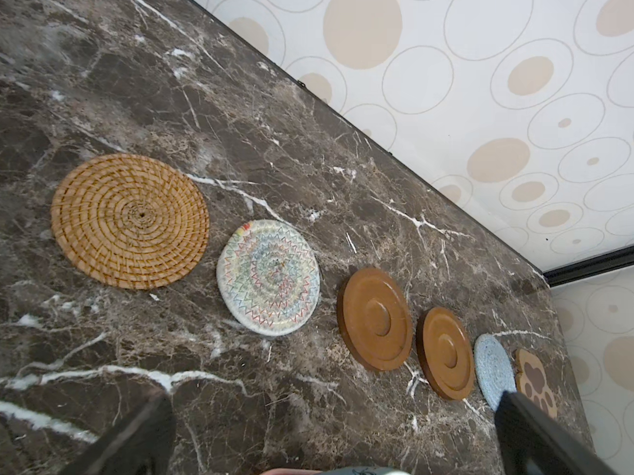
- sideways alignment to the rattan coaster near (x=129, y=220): 155 millimetres left.
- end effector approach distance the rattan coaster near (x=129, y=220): 167 millimetres.
